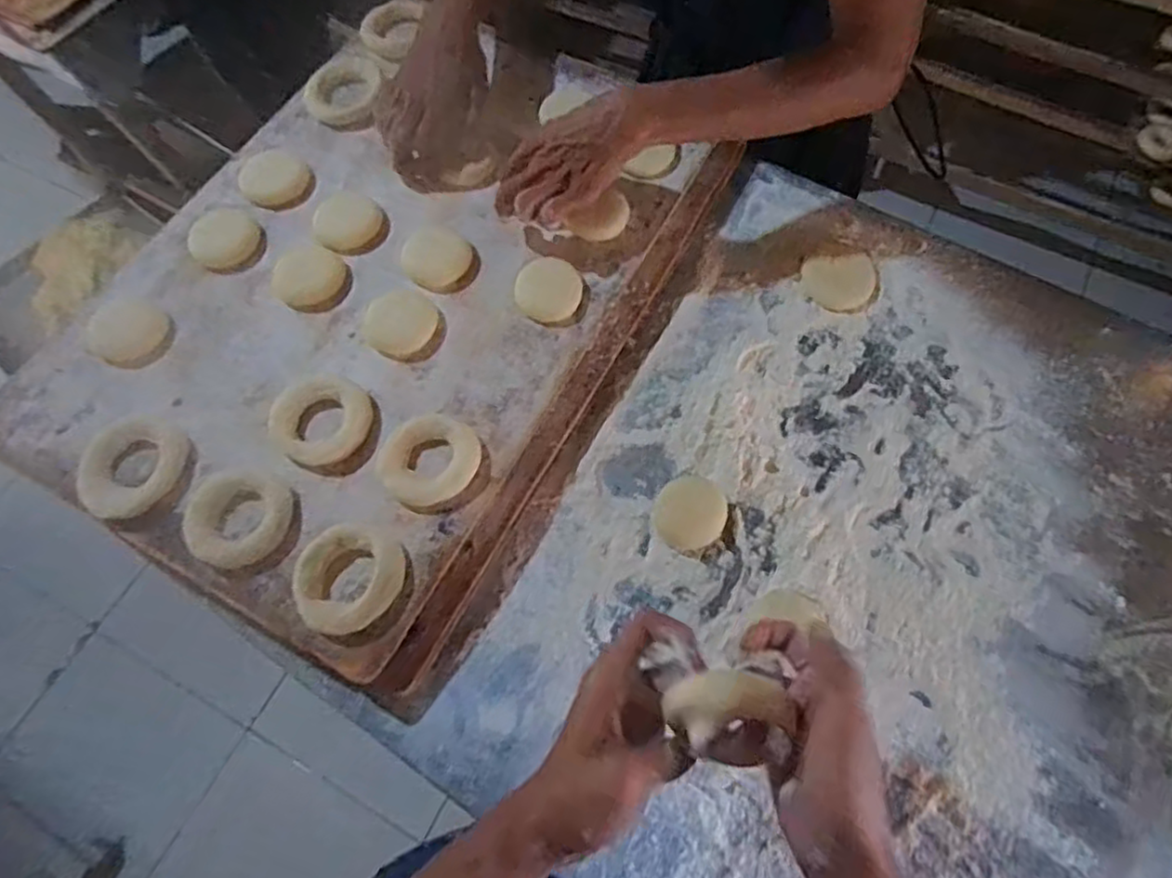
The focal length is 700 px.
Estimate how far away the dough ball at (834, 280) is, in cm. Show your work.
Edge pixels: (799, 283), (879, 283)
Actual span ≈ 7.4 cm
Span in the image = 879 - 799 = 80 px
Depth = focal length · actual span / span in the image = 700 · 7.4 / 80 = 64.8 cm
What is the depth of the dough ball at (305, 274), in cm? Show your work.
Edge pixels: (270, 278), (349, 278)
Actual span ≈ 7.0 cm
Span in the image = 349 - 270 = 79 px
Depth = focal length · actual span / span in the image = 700 · 7.0 / 79 = 62.0 cm
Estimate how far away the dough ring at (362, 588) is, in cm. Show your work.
Edge pixels: (290, 580), (407, 580)
Actual span ≈ 8.4 cm
Span in the image = 407 - 290 = 117 px
Depth = focal length · actual span / span in the image = 700 · 8.4 / 117 = 50.3 cm
